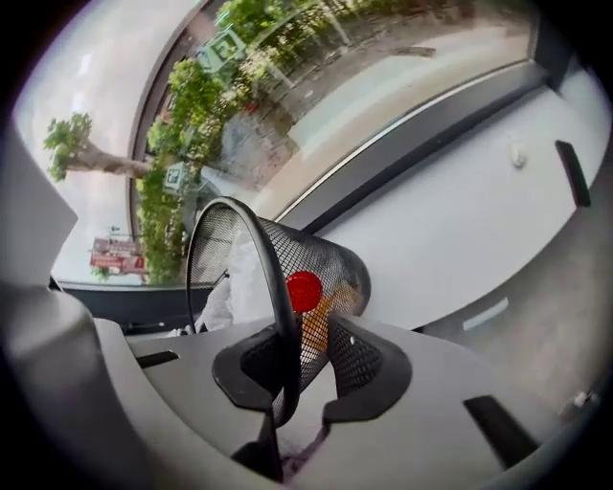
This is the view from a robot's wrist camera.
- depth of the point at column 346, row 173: 24.9 cm.
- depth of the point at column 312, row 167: 29.1 cm.
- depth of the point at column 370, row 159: 22.4 cm.
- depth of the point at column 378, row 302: 23.8 cm.
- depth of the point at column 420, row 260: 20.7 cm.
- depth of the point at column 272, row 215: 35.3 cm.
